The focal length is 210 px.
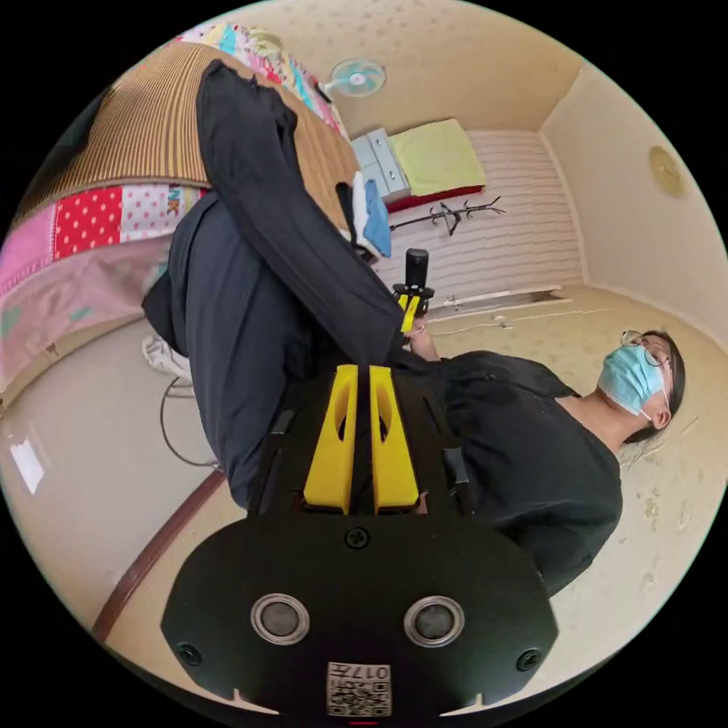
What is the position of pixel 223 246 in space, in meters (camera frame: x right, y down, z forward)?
(-0.200, -0.173, 0.224)

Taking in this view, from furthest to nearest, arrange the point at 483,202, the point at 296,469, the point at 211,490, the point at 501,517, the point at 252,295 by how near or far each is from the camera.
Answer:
the point at 483,202, the point at 211,490, the point at 252,295, the point at 501,517, the point at 296,469

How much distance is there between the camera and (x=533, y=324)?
1273 mm

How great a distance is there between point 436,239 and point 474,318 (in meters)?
1.390

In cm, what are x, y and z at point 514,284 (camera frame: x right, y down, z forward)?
(194.4, -114.5, 230.4)

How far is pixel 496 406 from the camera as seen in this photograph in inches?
10.77

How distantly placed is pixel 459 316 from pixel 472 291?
986 mm

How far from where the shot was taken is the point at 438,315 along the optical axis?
6.913ft

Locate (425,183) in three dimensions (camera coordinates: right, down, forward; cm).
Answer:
(65.8, -213.0, 181.8)

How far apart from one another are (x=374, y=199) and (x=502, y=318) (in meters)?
1.381

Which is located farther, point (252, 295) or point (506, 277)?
point (506, 277)

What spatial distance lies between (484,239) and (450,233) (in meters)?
0.464

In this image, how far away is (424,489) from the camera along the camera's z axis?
6.3 centimetres

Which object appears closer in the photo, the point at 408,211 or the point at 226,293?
the point at 226,293

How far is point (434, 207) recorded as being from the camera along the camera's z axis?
2.137m

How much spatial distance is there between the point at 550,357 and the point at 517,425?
3.235 ft

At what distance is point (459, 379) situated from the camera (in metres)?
0.348

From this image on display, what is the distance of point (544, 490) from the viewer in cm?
17.9

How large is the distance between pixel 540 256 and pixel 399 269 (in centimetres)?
197.8

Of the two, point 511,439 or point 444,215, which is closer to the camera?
point 511,439

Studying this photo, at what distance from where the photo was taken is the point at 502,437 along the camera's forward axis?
9.46 inches

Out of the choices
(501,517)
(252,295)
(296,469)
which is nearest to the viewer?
(296,469)

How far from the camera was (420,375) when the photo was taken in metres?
0.368
